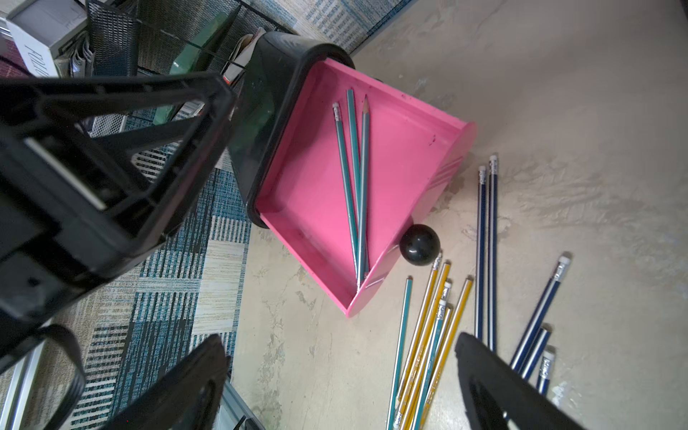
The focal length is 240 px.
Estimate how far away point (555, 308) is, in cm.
20.1
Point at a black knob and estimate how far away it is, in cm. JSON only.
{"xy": [419, 245], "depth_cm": 18.4}
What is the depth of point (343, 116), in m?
0.26
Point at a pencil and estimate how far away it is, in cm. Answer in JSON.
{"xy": [335, 105], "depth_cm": 25.7}
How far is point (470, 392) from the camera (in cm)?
8.6
